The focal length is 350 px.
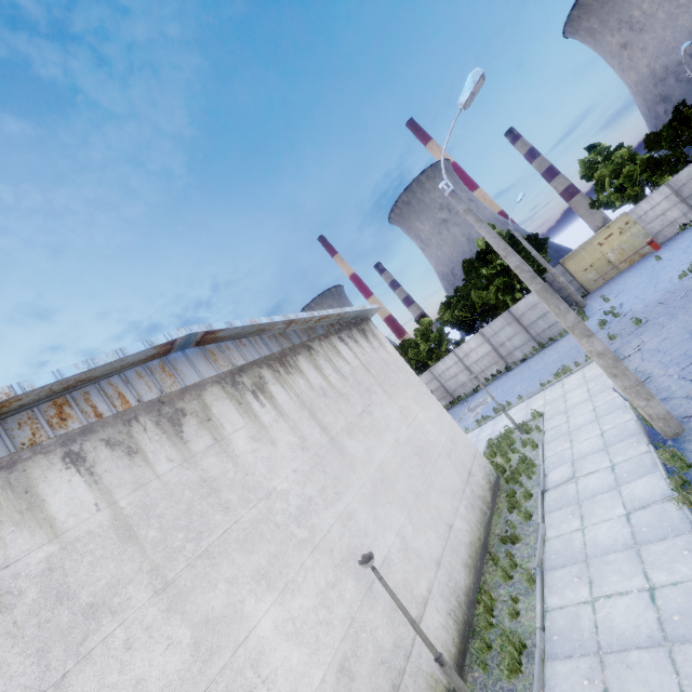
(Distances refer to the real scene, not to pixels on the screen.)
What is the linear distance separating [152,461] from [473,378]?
90.4 feet

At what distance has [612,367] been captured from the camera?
8.92 m

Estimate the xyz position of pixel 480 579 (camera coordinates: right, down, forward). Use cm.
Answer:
(353, 610, 906)

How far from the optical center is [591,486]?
920 centimetres

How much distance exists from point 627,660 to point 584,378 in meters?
12.6

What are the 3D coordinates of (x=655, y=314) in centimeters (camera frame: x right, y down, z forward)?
(1466, -151, 1638)

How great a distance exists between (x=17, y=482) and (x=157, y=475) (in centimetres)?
170

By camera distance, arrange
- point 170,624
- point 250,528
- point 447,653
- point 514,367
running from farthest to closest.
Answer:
point 514,367 > point 447,653 > point 250,528 > point 170,624

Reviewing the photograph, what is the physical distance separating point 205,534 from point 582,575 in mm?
7457

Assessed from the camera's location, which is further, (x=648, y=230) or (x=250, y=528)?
(x=648, y=230)

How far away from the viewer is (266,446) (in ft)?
24.2

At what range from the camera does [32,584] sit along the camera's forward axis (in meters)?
4.13

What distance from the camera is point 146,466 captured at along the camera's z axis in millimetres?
5672

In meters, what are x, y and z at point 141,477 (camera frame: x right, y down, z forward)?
(-3.27, 2.10, 5.53)

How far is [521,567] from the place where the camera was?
7852 mm

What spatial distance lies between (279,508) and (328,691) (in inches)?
109

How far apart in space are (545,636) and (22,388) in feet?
31.9

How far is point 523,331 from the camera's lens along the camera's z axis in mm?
26828

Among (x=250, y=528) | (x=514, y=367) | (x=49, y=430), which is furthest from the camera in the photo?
(x=514, y=367)

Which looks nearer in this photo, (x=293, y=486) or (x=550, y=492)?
(x=293, y=486)

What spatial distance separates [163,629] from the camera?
15.1 feet

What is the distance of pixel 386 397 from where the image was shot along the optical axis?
1146cm

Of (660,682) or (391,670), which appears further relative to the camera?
(391,670)
